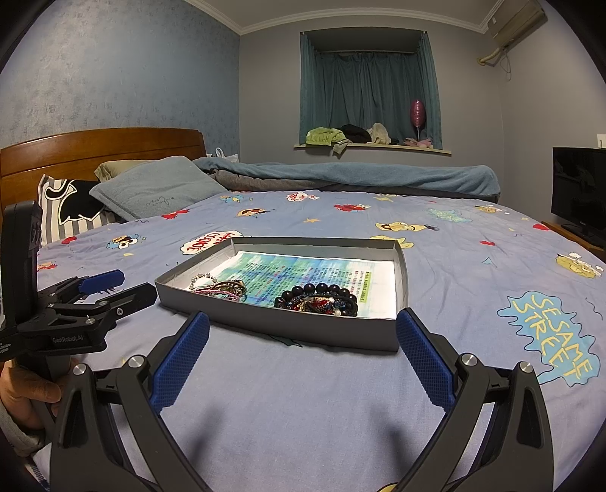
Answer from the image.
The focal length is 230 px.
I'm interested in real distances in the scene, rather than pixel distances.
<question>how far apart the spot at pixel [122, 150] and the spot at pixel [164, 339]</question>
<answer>60 in</answer>
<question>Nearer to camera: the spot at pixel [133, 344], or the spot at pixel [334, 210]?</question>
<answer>the spot at pixel [133, 344]</answer>
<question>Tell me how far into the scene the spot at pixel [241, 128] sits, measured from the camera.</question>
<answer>93 in</answer>
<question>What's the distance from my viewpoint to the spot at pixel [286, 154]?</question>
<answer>93 in</answer>
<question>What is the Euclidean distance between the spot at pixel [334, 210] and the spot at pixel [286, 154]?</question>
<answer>73 in</answer>
